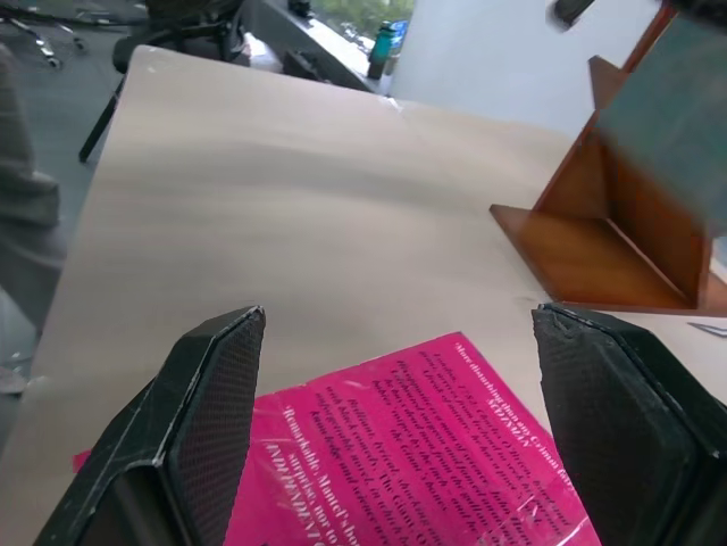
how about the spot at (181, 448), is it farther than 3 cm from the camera yes
